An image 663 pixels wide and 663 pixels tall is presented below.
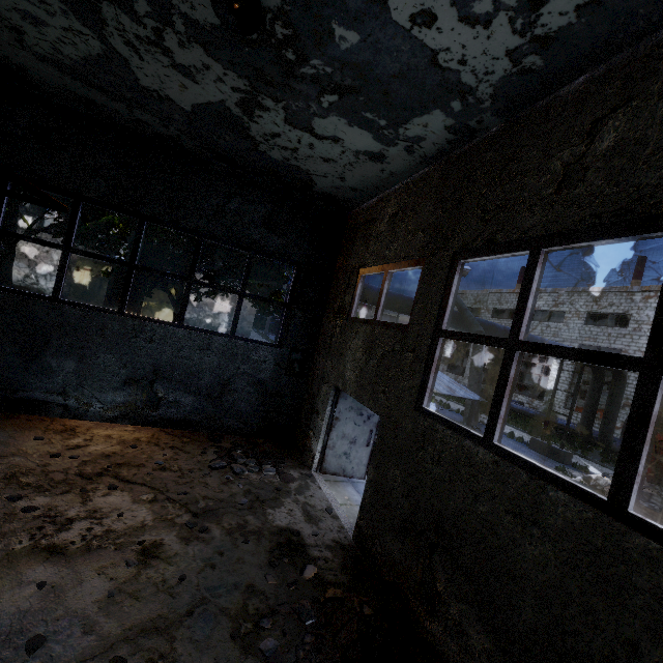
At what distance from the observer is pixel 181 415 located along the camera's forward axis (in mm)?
8609

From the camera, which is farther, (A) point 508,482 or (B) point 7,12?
(B) point 7,12

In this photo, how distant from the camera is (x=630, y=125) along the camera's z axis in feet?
10.2

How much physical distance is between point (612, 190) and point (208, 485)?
7.40m

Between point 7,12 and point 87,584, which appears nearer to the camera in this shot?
point 87,584

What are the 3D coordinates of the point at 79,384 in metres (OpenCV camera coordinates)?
(-5.90, 1.25, 7.76)

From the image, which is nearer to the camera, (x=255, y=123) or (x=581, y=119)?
(x=581, y=119)

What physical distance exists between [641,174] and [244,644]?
6.05 m

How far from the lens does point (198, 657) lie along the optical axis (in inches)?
131

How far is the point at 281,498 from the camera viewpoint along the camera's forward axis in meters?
6.57

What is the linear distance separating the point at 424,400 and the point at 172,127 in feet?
24.9

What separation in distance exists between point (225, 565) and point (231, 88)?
7.20 meters

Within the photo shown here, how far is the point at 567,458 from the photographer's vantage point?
15.4 metres

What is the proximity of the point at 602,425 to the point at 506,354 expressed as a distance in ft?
59.3

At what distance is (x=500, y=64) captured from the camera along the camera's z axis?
3783 mm

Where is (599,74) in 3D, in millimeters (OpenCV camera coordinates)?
(2829, -2719, 3502)

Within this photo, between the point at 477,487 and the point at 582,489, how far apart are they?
112cm

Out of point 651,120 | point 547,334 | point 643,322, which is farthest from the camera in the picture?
point 547,334

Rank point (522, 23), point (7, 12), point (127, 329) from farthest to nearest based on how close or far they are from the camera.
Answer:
point (127, 329), point (7, 12), point (522, 23)

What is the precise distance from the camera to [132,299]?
47.1 metres

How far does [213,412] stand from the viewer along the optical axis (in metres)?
8.89

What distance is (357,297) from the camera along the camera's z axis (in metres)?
8.08

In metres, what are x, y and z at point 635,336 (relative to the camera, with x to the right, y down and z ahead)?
(20.57, 0.32, 22.42)
